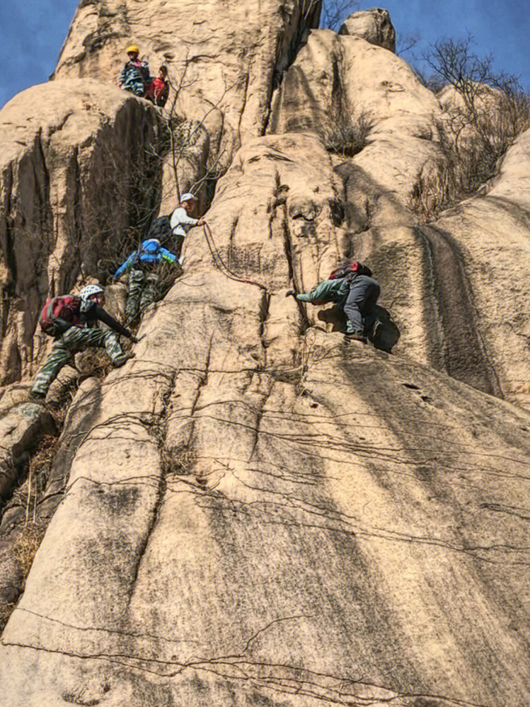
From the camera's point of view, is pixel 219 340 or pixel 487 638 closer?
pixel 487 638

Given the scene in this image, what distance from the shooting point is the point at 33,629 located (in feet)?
19.5

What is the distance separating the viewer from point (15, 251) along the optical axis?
1103cm

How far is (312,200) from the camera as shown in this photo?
11.4 metres

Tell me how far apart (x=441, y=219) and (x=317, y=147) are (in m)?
3.78

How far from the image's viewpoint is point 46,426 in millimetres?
9197

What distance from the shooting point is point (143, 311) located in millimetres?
10257

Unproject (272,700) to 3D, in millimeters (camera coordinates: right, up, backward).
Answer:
(52, -2315, -5446)

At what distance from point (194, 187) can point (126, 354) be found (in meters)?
5.08

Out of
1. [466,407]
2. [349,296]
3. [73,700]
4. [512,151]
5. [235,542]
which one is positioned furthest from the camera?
[512,151]

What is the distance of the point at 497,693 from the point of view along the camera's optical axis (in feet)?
18.0

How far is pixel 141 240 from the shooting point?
493 inches

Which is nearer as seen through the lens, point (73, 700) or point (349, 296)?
point (73, 700)

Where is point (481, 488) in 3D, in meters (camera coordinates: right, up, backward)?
(1.85, -1.15, -6.95)

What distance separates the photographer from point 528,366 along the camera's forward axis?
9141 millimetres

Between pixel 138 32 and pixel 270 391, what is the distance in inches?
426

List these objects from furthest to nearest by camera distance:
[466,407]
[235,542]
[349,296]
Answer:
[349,296], [466,407], [235,542]

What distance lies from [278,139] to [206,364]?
6244 millimetres

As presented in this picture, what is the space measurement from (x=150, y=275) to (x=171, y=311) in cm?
169

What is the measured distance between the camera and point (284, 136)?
13.7 meters

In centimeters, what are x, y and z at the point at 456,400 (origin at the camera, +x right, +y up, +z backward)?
(190, -46, -809)

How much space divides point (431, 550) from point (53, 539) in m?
3.03
